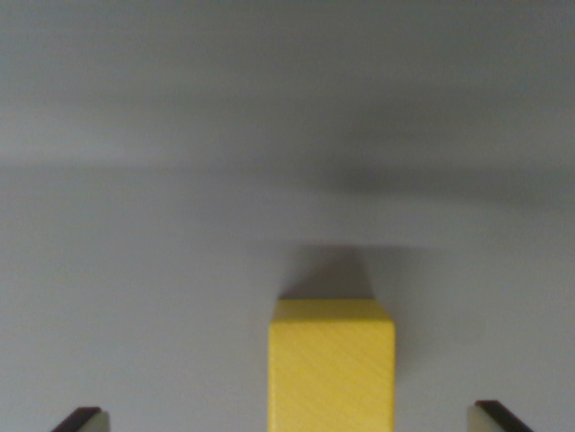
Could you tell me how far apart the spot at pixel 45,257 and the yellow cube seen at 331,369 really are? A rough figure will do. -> 13 centimetres
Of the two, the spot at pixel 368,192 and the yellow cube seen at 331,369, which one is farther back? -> The spot at pixel 368,192
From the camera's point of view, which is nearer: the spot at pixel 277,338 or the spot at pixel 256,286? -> The spot at pixel 277,338
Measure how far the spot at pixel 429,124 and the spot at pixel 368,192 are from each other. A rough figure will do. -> 4 centimetres
